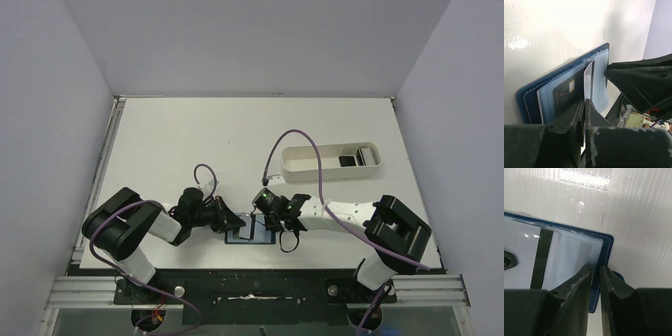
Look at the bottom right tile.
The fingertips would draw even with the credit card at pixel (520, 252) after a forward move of 1.6 centimeters.
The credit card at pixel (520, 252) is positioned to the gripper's left.
